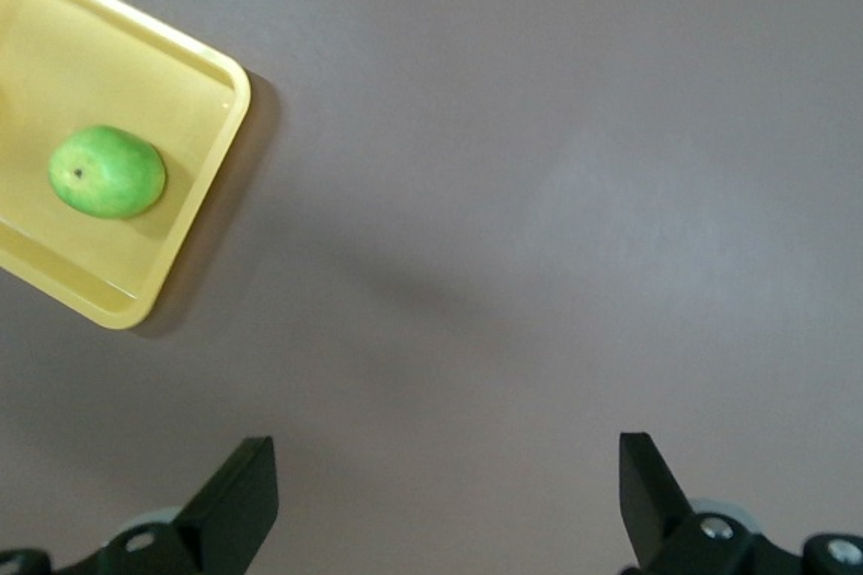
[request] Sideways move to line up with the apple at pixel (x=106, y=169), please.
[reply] Left 0.294 metres
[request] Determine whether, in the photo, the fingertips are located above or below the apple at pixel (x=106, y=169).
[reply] Below
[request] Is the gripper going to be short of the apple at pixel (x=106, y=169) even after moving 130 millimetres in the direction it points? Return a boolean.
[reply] True
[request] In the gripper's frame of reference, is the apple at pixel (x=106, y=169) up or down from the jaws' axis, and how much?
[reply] Up 0.074 metres
